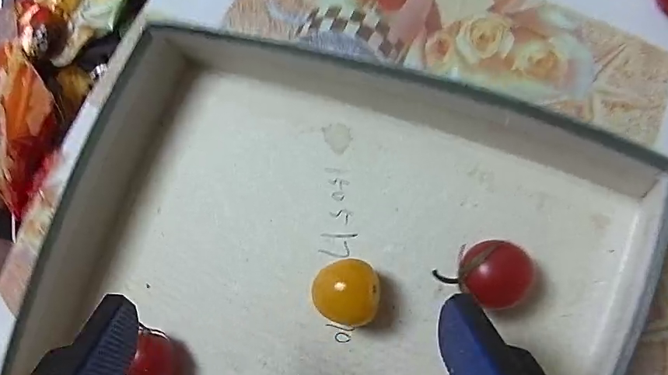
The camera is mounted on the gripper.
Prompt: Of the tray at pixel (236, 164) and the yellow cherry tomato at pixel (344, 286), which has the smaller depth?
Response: the yellow cherry tomato

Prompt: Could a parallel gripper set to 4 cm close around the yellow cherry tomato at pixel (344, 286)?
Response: yes

